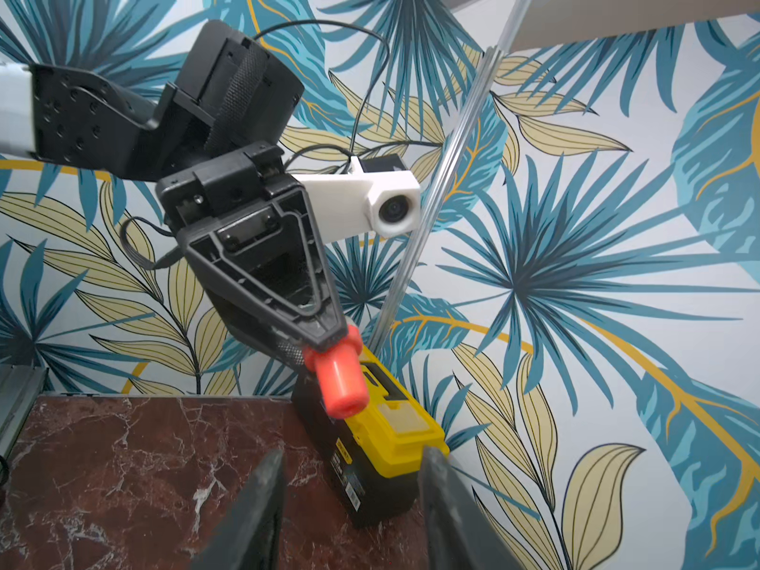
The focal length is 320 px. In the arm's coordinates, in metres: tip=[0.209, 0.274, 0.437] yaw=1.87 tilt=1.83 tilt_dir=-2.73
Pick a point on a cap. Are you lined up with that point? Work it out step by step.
Cap: at (344, 395)
Where the gripper would land if lowered vertically: below the image
Error right in the image ≈ -0.005 m
Error up in the image ≈ 0.029 m
Image right, in the arm's axes = (cos(yaw), sin(yaw)) = (cos(1.87), sin(1.87)) = (-0.295, 0.956)
Image up, in the arm's axes = (-sin(yaw), cos(yaw)) = (-0.956, -0.295)
Move = error right × image right + error up × image up = -0.005 × (-0.295, 0.956) + 0.029 × (-0.956, -0.295) = (-0.026, -0.013) m
Goal = tip + move = (0.209, 0.274) + (-0.026, -0.013) = (0.183, 0.261) m
Distance to move = √((-0.026)² + (-0.013)²) = 0.029 m
Lined up (within 0.02 m)? 0.029 ≥ 0.02, so no
